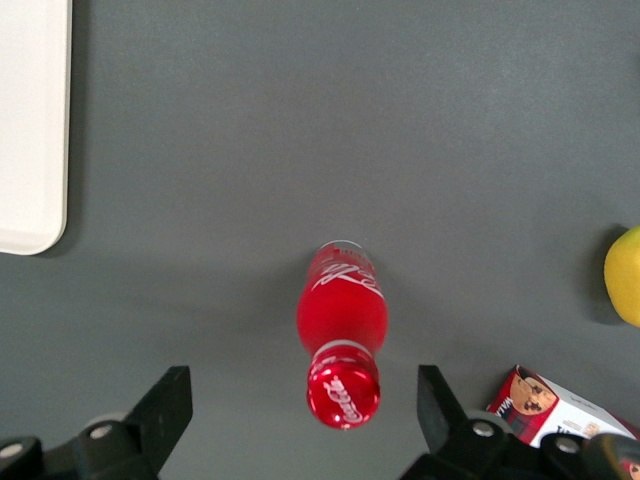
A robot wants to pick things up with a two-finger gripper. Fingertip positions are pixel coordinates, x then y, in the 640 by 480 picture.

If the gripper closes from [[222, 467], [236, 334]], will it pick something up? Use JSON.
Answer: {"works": false, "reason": "misses"}

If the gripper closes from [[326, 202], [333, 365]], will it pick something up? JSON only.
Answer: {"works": false, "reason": "finger_hits_object"}

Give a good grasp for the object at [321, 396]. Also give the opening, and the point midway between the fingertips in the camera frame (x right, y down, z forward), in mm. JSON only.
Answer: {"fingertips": [[285, 364], [397, 357]], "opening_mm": 51, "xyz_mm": [7, 55, 174]}

